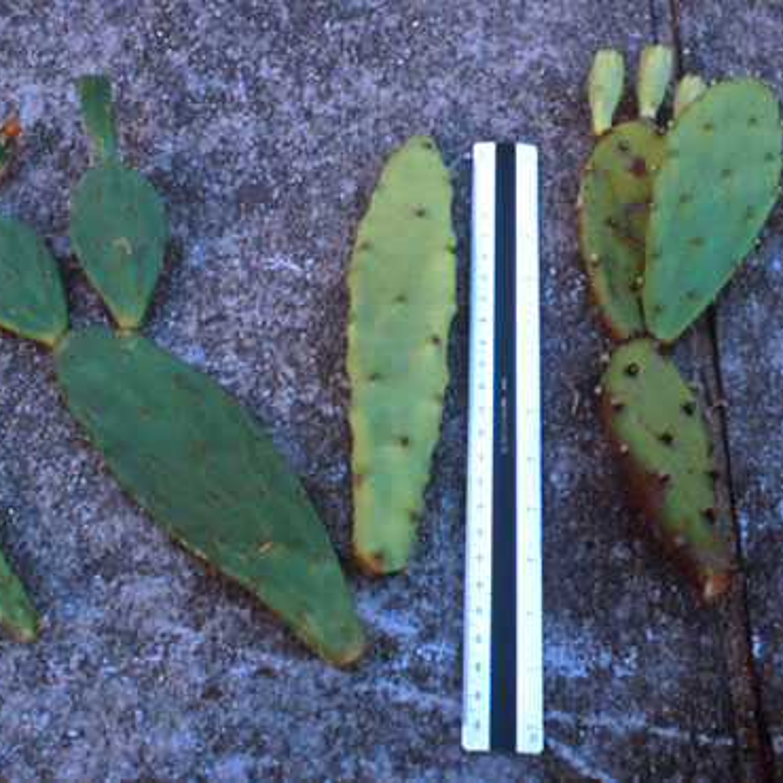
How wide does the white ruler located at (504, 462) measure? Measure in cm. 3.5 centimeters, roughly.
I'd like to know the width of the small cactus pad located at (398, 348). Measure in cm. About 4.8 centimeters across.
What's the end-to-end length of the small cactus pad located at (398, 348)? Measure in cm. I make the small cactus pad located at (398, 348) about 22.2 centimeters.
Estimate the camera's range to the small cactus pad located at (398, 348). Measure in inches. It's roughly 28.2 inches from the lens.
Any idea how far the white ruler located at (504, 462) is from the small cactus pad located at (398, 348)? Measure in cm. Roughly 8.2 centimeters.
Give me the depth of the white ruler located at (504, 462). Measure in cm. The camera is 72.8 centimeters from the white ruler located at (504, 462).
